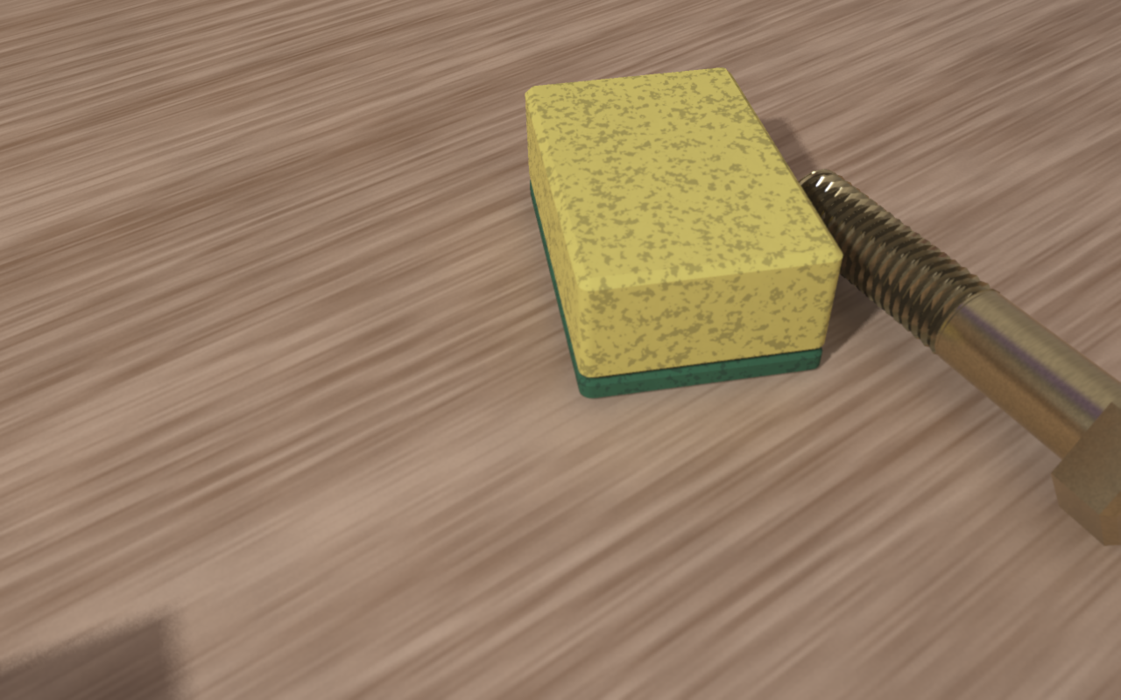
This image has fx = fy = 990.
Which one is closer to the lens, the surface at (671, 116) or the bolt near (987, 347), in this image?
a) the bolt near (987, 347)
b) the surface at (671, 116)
a
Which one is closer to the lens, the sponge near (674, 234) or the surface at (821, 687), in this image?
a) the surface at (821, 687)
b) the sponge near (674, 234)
a
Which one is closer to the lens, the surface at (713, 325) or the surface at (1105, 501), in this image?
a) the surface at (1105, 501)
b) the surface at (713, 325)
a
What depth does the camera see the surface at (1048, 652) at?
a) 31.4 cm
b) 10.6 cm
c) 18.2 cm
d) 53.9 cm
c
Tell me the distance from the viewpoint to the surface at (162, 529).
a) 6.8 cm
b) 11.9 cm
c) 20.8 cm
c
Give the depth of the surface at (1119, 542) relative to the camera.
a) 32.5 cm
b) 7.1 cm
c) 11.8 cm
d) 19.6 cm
d
